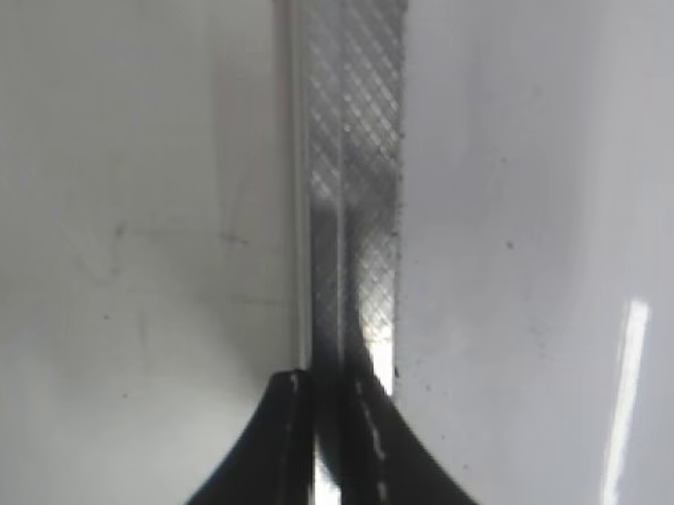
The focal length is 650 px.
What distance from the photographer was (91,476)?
0.379ft

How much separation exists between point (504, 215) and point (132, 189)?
5.9 cm

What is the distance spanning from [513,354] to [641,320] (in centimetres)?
2.1

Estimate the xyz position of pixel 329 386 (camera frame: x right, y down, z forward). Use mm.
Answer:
(-1, 23, 110)

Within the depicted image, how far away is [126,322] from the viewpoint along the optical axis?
108 mm

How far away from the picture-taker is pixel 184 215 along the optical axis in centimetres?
10.5

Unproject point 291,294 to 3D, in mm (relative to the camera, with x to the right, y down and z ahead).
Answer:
(-8, 7, 111)

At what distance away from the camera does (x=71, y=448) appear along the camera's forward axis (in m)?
0.114

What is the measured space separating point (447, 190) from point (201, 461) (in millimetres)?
65

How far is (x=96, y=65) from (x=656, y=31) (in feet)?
0.265

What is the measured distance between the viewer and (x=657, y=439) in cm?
11.8

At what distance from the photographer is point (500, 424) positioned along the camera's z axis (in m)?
0.118

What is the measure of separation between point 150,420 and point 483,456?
0.059m

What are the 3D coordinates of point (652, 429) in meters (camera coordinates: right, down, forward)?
(0.055, 0.031, 0.118)

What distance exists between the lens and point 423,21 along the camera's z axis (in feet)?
0.325

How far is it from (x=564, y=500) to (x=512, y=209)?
56mm

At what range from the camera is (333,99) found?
0.102 meters

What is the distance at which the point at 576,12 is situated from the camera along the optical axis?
95mm
